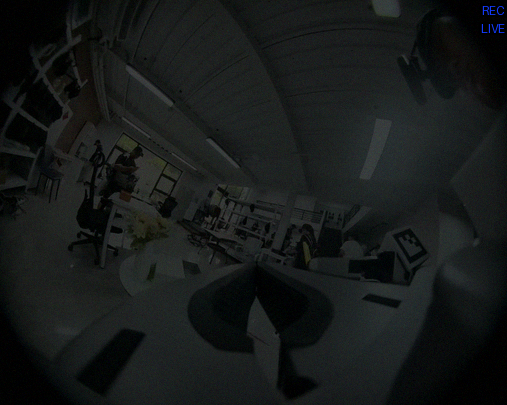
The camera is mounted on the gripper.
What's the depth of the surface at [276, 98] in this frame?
Somewhere near 128 cm.
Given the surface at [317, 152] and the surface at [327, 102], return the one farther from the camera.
the surface at [317, 152]
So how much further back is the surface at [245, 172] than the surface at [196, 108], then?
187 cm, approximately.
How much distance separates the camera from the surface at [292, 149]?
Close to 214 cm.
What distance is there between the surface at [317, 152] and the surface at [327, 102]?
Around 108 cm.
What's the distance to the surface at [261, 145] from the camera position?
Roughly 261 cm.
